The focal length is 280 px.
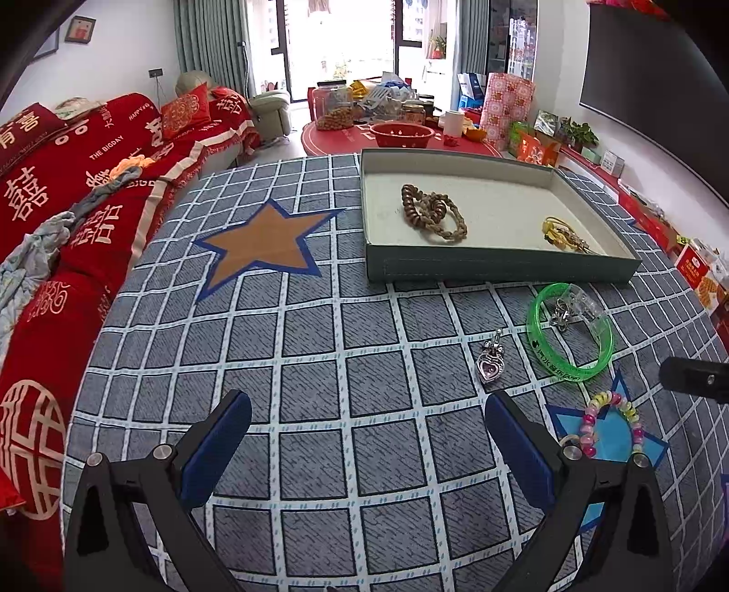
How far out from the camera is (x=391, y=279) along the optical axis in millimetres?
205

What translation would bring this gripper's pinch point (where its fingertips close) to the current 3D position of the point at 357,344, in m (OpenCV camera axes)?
(-0.006, -0.014, 0.042)

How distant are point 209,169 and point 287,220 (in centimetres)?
138.4

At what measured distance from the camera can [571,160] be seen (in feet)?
4.87

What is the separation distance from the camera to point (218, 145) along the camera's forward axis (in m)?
1.25

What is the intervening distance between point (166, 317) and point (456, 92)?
3544 millimetres

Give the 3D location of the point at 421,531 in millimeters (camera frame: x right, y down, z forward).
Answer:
(26, 106, 103)

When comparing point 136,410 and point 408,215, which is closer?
point 136,410

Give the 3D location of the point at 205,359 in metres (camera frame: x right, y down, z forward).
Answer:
(-0.111, 0.033, 0.167)

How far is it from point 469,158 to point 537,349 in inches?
11.02

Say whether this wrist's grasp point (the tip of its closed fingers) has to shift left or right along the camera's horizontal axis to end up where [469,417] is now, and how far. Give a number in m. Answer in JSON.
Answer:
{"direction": "right", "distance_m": 0.056}

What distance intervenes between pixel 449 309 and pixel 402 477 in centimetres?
11.6

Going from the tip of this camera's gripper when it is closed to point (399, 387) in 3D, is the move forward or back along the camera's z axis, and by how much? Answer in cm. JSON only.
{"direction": "forward", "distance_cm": 2.4}

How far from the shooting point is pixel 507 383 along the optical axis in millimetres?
153

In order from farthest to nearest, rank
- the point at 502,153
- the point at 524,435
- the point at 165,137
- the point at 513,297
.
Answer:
the point at 502,153 > the point at 165,137 > the point at 513,297 > the point at 524,435

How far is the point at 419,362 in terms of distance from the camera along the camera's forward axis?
16.5 cm

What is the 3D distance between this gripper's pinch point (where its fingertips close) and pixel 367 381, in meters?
0.03

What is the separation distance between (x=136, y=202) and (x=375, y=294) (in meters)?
1.00

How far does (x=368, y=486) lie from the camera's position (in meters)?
0.12

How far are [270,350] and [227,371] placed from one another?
1.27 inches

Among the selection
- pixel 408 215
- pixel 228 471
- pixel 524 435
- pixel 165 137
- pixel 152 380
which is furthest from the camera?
pixel 165 137

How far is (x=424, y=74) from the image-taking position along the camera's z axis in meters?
3.13

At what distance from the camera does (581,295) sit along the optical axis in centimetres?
16.9

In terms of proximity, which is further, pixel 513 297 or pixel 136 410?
pixel 513 297

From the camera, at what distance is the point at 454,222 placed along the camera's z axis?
253 millimetres

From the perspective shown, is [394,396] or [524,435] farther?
[394,396]

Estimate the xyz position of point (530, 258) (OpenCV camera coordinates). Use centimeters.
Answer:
(12.4, -4.0, 18.6)
